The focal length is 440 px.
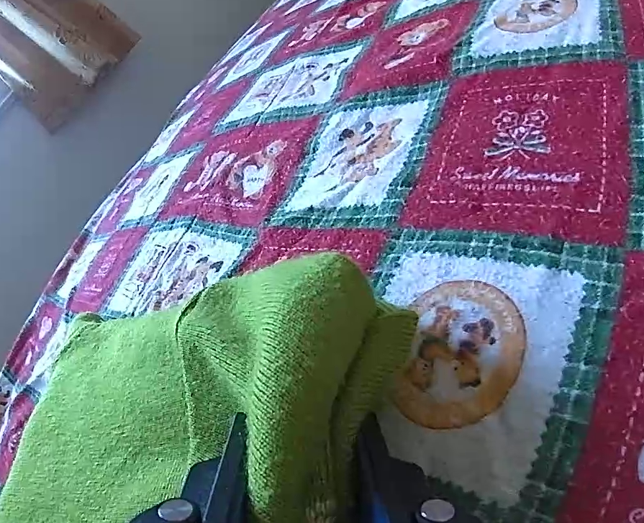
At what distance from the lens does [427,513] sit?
2.69 inches

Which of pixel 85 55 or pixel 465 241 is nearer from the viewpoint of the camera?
pixel 465 241

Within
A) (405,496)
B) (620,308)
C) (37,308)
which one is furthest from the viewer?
(37,308)

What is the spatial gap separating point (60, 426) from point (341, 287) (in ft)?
0.49

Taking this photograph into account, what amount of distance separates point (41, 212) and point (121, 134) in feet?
1.09

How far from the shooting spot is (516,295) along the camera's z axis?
0.12 meters

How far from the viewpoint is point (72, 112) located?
1.09m

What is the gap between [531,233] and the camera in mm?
129

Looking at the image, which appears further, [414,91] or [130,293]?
[130,293]

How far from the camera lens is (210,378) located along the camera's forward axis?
12.9 cm

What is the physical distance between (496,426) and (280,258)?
0.13m

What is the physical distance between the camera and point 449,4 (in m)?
0.26

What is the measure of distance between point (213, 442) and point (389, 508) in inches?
2.61

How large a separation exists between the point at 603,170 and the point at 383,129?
115mm

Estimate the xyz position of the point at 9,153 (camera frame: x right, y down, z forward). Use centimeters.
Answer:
(-85.2, -32.6, 98.1)

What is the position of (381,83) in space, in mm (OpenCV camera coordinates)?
(35, -105, 243)

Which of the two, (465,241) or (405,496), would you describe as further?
(465,241)

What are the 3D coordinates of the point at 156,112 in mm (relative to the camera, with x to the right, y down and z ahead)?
(-507, -476, 1266)

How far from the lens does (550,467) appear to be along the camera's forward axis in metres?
0.09

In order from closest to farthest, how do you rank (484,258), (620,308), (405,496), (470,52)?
(405,496), (620,308), (484,258), (470,52)

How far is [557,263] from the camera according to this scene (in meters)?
0.12

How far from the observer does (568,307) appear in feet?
0.36

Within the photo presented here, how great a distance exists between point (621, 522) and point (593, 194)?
0.10m
